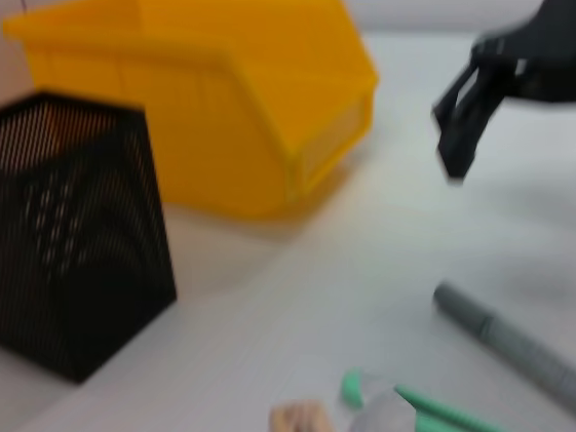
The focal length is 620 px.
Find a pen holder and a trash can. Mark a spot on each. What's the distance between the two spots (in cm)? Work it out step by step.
Pen holder: at (63, 237), depth ≈ 26.8 cm
Trash can: at (206, 93), depth ≈ 37.1 cm
Difference across the image ≈ 9.1 cm
Depth difference = 37.1 - 26.8 = 10.3 cm
Straight-line distance = √(difference across the image² + depth difference²) = √(9.1² + 10.3²) = 13.7 cm
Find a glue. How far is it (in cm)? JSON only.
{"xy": [535, 355], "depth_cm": 28.2}
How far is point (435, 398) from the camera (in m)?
0.278
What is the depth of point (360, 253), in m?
0.378
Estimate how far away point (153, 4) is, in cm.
52.3
